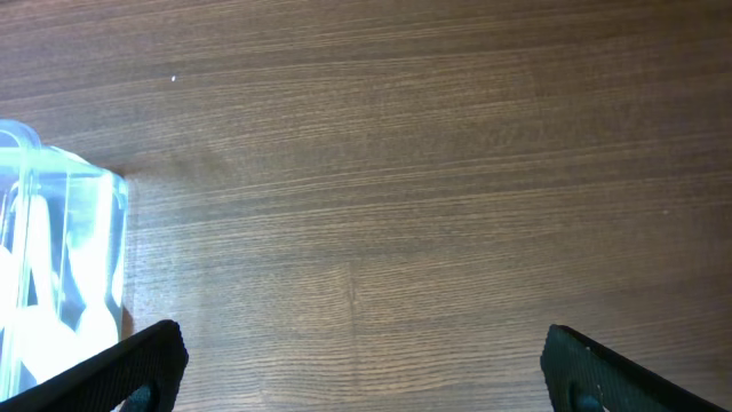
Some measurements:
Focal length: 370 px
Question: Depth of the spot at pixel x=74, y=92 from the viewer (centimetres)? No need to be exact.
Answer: The depth is 33 cm.

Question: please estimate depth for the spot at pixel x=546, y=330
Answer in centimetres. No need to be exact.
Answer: The camera is 28 cm from the spot at pixel x=546, y=330.

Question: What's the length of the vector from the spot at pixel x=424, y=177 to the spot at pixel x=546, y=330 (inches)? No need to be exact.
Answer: roughly 6 in

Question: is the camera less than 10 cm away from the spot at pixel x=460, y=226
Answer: nope

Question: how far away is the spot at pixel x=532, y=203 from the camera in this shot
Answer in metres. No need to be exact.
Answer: About 0.29 m from the camera.

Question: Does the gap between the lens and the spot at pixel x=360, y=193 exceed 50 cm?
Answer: nope

